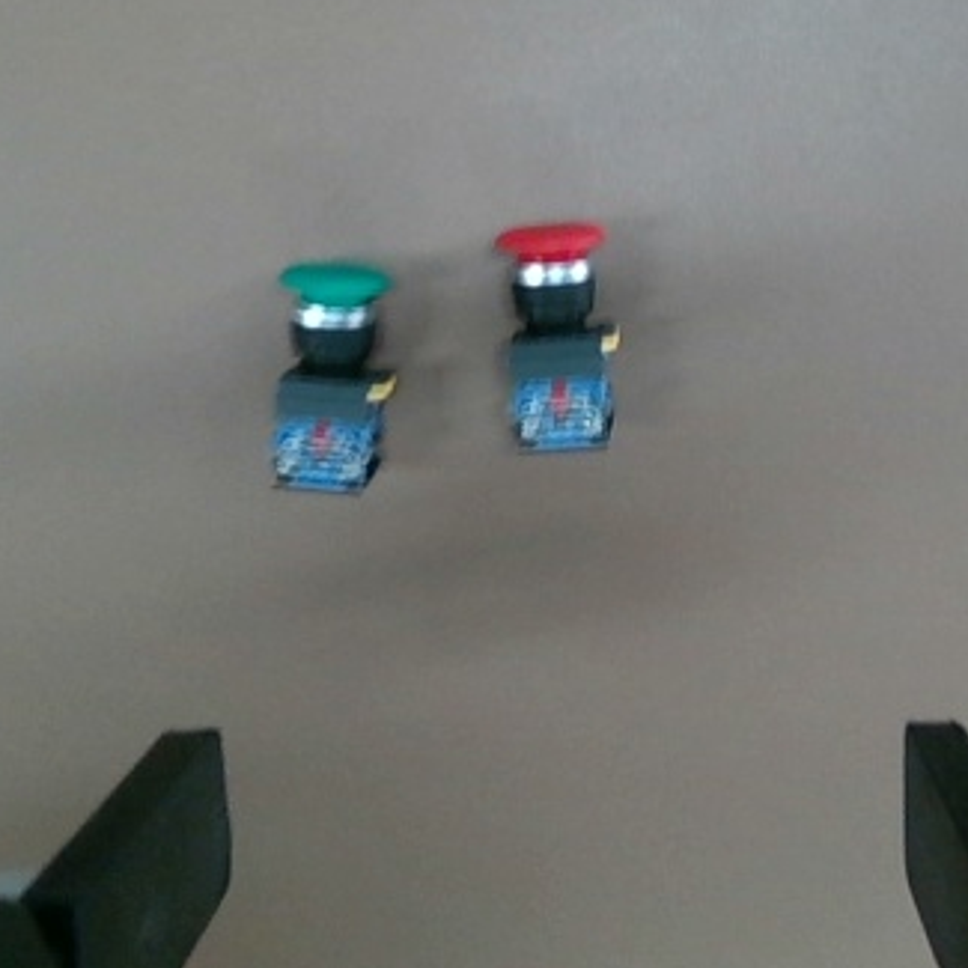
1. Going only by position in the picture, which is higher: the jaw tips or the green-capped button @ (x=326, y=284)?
the green-capped button @ (x=326, y=284)
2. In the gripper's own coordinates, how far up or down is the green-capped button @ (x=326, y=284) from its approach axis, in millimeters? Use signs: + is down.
-46
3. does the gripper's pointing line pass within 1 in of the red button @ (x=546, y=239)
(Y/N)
N
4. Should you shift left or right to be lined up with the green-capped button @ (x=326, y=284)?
left
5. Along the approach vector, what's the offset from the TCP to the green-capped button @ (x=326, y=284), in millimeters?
245
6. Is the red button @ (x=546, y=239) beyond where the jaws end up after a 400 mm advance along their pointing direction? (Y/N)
N
